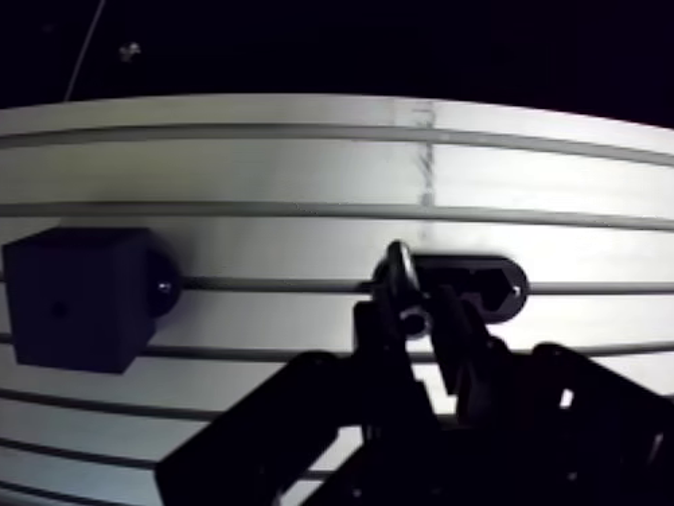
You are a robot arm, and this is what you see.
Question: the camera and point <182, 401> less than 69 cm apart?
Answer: yes

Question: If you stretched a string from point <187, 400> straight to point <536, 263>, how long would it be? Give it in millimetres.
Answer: approximately 265 mm

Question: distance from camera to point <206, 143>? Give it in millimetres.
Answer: approximately 316 mm

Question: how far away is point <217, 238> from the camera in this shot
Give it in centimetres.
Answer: approximately 33.0 cm

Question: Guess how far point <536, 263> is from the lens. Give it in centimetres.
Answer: approximately 34.0 cm

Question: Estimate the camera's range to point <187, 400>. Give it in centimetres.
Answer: approximately 35.0 cm

